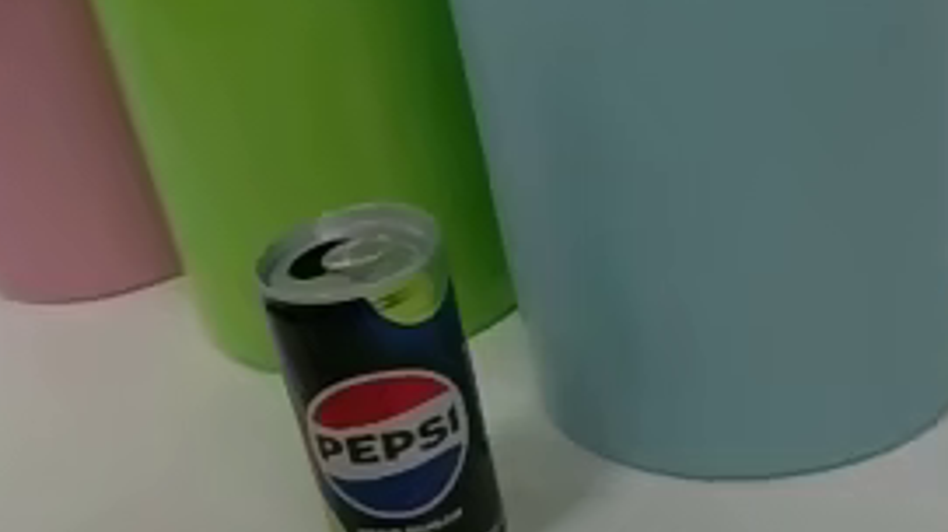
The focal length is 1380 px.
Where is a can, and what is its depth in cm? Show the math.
Location: (365, 330)
Opposite edges: (300, 421), (473, 378)
Apparent span = sqrt((473 - 300)^2 + (421 - 378)^2) = 178 px
Actual span: about 4.9 cm
Distance from the camera = focal length * actual span / apparent span = 1380 * 4.9 / 178 = 38.0 cm
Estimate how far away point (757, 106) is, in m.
0.357
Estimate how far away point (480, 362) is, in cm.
51.3
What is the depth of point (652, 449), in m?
0.428
